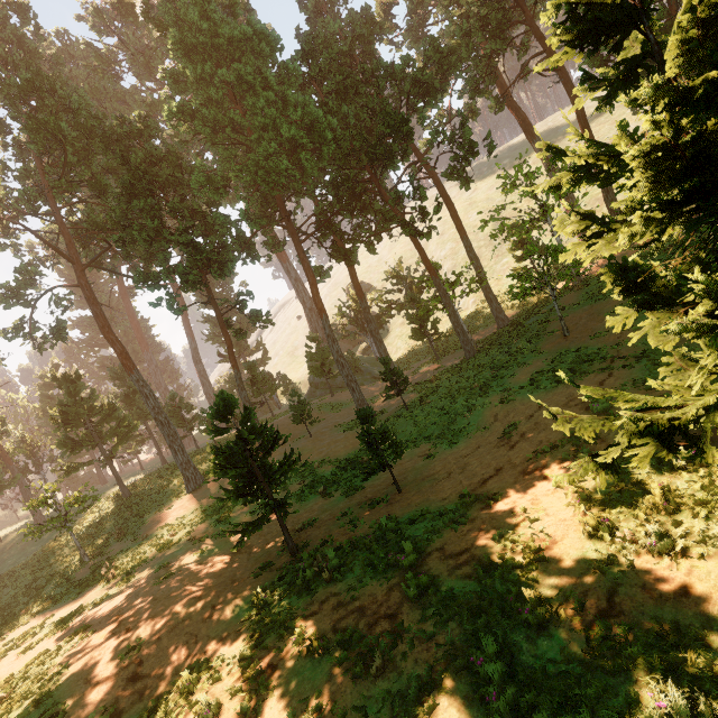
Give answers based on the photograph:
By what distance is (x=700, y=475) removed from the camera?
7.36 metres

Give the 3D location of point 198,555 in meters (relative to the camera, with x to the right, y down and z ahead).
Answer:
(-7.06, 8.63, 15.74)

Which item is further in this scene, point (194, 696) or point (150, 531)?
point (150, 531)

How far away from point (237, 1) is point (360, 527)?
2833 cm

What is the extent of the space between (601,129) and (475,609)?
69.9 m

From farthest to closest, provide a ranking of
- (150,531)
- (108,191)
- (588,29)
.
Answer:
(108,191) > (150,531) > (588,29)

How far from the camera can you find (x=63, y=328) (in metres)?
23.8

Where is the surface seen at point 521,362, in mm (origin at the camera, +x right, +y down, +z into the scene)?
(8883, 215, 19672)

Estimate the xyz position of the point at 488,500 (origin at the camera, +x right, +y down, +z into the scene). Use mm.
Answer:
(3697, 4049, 10242)

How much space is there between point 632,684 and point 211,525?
18.7m

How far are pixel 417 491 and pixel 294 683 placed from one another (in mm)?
7113

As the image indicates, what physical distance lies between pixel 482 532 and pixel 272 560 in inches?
314

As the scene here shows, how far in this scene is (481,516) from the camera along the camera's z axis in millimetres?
9766

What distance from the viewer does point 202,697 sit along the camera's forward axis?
7.66 metres

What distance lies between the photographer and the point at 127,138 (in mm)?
21906

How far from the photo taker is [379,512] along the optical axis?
1313 cm

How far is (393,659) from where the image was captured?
22.5ft

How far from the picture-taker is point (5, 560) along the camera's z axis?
1147 inches

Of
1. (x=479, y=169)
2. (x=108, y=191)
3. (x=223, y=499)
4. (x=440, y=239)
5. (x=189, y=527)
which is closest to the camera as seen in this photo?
(x=223, y=499)

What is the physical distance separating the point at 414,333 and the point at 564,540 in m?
22.7

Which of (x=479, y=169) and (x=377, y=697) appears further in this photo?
(x=479, y=169)

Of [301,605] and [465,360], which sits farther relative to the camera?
[465,360]

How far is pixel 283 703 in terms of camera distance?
7105 millimetres
